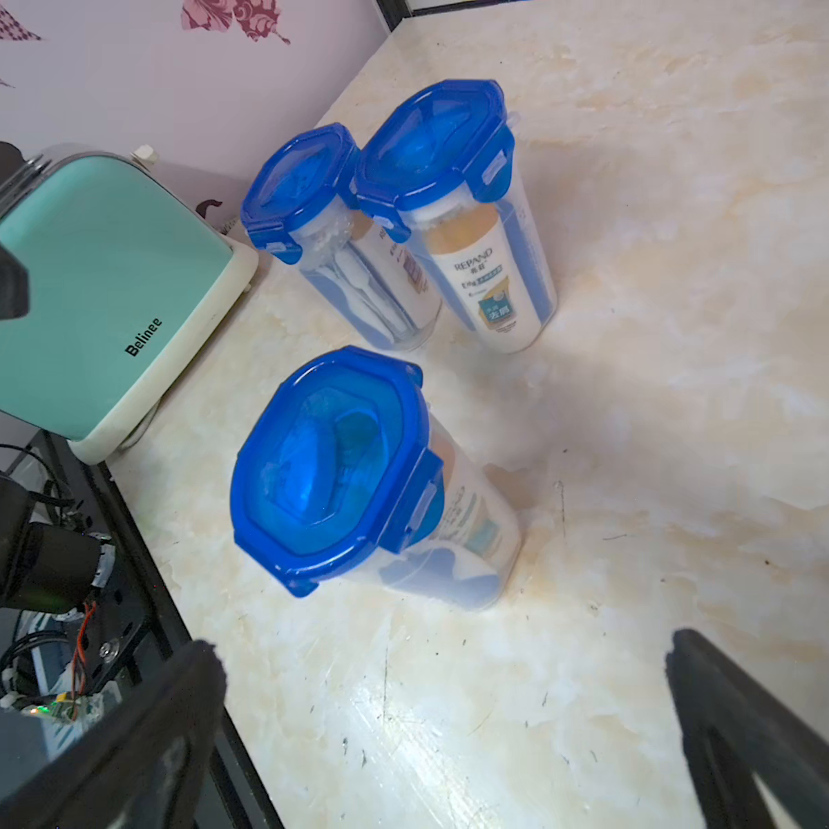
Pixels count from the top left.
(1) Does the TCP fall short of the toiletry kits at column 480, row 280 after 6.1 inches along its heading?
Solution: Yes
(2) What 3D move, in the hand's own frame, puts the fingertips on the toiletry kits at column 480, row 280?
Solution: 0.8 inches to the right, then 0.9 inches up, then 8.4 inches forward
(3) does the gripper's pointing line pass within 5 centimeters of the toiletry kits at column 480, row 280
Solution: Yes
